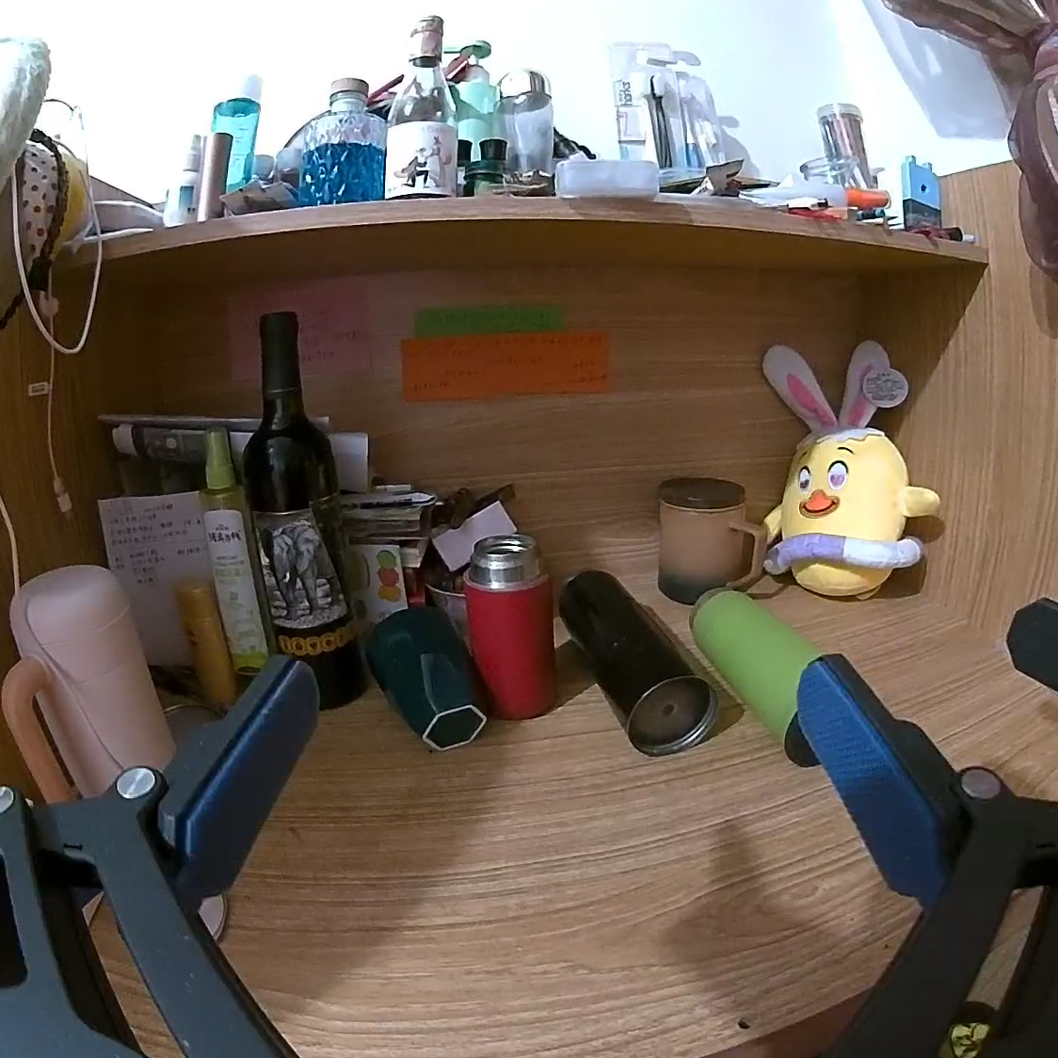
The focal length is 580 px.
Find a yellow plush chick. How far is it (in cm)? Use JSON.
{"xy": [849, 488], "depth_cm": 52.0}
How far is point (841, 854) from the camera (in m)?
0.24
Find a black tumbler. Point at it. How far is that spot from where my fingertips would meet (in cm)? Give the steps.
Where the fingertips would meet: at (557, 648), depth ≈ 13.1 cm
Black tumbler: at (665, 709), depth ≈ 35.2 cm
Forward = object depth − fingertip depth = 35.2 − 13.1 = 22.1 cm
Right of the fingertips ≈ 7.0 cm
Down from the fingertips ≈ 10.2 cm
Distance = √(forward² + right² + down²) = √(22.1² + 7.0² + 10.2²) = 25.3 cm
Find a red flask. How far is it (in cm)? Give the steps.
Location: (509, 594)
Edge pixels: (469, 631), (552, 623)
Size in pixels = √((552 − 469)² + (631 − 623)²) = 83 px
Real size ≈ 5.7 cm
Depth = focal length × real size ÷ size in pixels = 580 × 5.7 ÷ 83 = 39.8 cm
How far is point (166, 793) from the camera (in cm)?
6.3
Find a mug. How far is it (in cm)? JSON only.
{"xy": [702, 513], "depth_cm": 54.1}
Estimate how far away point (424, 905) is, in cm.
23.2
